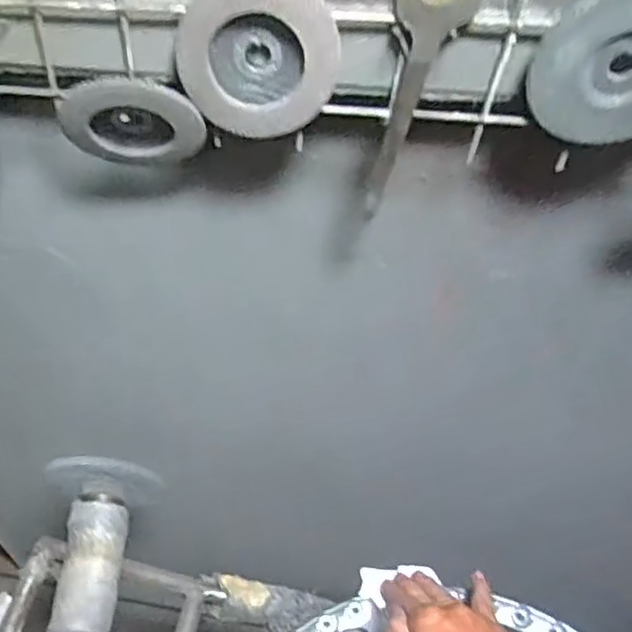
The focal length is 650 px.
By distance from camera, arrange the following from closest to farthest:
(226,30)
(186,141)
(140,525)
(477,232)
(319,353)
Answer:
(226,30) < (186,141) < (477,232) < (319,353) < (140,525)

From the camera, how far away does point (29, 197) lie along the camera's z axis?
21.41 inches

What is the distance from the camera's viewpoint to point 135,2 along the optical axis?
1.279 ft

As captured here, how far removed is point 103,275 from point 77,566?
0.927 ft

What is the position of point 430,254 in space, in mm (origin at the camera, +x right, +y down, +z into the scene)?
(89, -46, 569)

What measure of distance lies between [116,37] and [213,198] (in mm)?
167

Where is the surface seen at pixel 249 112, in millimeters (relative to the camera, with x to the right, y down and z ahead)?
(-44, -123, 423)

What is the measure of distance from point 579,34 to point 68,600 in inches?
21.96

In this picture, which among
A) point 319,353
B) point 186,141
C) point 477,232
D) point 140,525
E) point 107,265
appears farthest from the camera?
point 140,525

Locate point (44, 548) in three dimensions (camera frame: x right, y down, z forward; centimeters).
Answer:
(-28.3, 24.1, 61.2)

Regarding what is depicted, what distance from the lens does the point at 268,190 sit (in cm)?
53.7

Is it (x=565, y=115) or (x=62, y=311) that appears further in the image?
(x=62, y=311)

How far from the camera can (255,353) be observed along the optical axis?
71.1cm

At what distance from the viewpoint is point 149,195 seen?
1.799ft

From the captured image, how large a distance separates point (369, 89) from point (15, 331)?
0.46 meters

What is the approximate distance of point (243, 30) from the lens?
1.294ft

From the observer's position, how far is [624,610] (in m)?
1.10

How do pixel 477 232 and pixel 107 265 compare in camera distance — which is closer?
pixel 477 232

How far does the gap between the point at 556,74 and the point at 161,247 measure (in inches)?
13.34

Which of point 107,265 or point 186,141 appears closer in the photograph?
point 186,141

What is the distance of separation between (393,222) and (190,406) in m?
0.36

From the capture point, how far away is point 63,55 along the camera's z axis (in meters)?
0.41

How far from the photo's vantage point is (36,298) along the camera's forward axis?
2.088 feet
